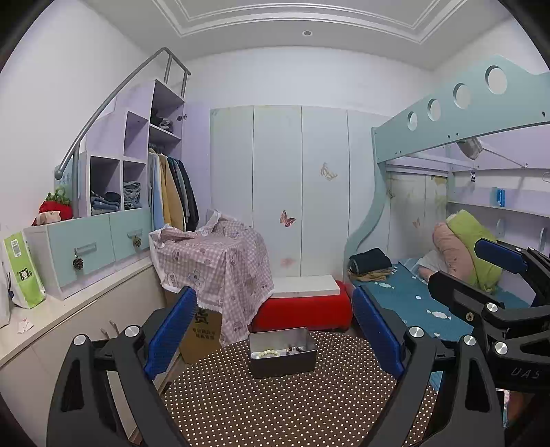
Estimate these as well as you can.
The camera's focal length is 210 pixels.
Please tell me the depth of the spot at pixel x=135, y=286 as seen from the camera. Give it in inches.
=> It's roughly 33.6 in from the lens.
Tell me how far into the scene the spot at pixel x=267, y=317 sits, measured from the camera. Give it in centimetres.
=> The camera is 149.1 cm from the spot at pixel x=267, y=317.
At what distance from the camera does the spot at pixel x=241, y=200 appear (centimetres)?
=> 172.3 cm from the camera.
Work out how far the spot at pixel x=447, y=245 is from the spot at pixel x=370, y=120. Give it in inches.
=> Close to 48.1 in.
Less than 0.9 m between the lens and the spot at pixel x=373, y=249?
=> nope
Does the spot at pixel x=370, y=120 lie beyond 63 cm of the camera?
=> yep
